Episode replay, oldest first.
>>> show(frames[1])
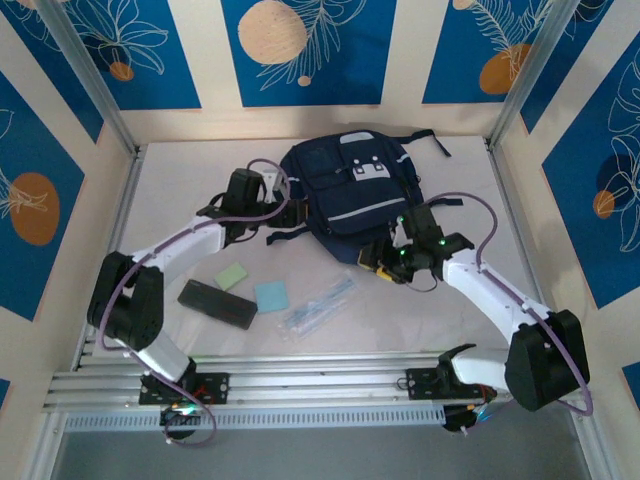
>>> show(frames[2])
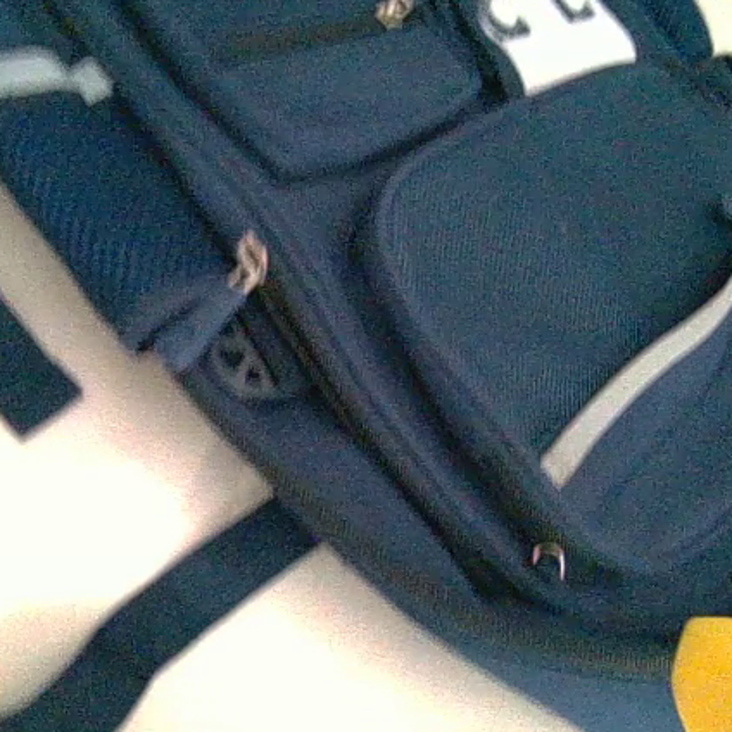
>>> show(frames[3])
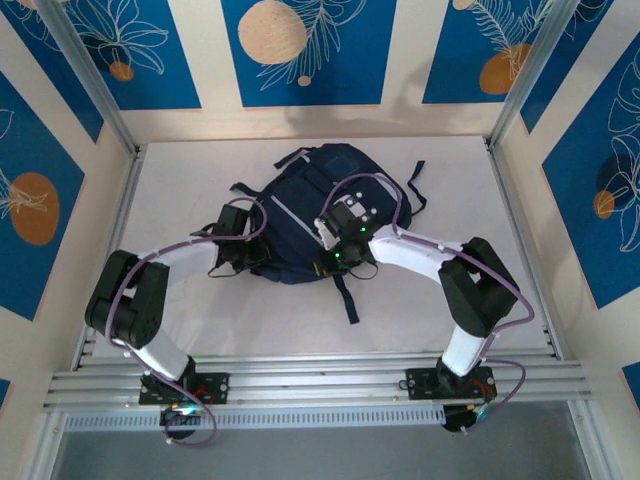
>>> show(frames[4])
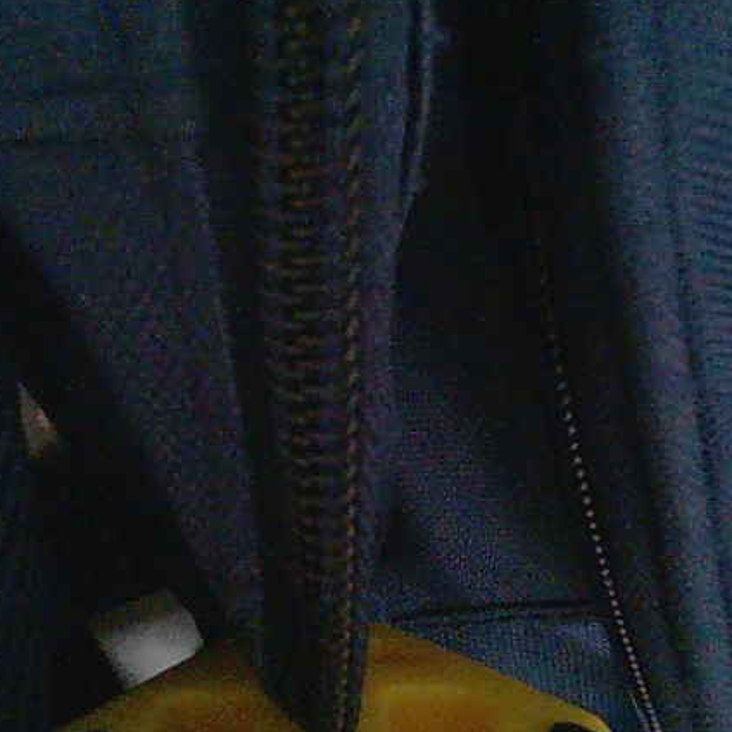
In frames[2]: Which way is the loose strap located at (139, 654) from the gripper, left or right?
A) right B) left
B
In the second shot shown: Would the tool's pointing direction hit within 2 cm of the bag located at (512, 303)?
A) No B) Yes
A
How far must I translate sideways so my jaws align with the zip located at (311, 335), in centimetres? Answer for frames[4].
Left by 0.2 cm
